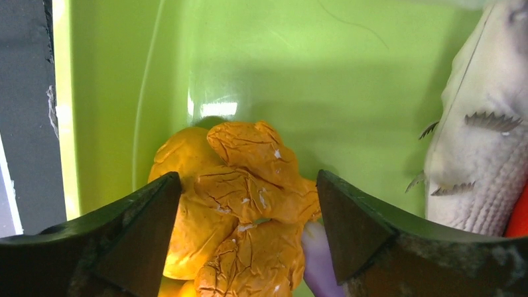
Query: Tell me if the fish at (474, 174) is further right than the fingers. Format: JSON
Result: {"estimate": true}
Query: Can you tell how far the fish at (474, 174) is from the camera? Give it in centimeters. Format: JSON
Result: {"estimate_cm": 14.1}
